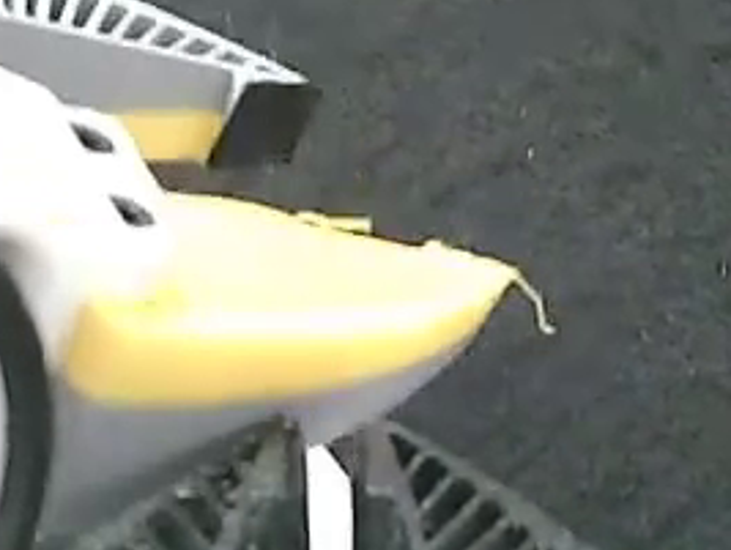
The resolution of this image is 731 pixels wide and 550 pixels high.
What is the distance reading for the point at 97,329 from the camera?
0.344 ft

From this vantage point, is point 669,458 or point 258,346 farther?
point 669,458

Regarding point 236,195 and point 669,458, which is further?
point 236,195

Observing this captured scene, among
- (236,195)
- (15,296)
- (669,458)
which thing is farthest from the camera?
(236,195)

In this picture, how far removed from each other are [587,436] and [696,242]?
0.05 metres

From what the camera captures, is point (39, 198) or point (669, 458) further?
point (669, 458)

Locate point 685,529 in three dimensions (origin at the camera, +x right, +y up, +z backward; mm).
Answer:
(56, -44, -213)

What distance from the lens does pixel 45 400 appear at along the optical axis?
0.349 ft

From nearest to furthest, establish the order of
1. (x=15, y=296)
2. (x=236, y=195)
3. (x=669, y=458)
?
(x=15, y=296)
(x=669, y=458)
(x=236, y=195)

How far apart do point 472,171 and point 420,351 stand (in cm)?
11.7

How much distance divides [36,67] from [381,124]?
112 millimetres

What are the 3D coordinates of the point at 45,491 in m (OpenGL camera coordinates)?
(-0.028, -0.019, -0.111)

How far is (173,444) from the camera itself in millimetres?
117

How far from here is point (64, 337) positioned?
105 mm

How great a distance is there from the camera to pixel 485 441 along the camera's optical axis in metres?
0.22

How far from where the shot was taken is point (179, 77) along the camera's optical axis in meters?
0.16

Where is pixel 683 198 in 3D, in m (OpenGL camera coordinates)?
(0.063, 0.015, -0.243)

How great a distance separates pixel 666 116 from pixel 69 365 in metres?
0.17

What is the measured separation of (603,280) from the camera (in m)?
0.23

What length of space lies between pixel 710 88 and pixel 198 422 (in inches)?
6.77

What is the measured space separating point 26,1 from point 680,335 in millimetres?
134

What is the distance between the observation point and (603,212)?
24.2 centimetres

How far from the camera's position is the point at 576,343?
0.23 meters
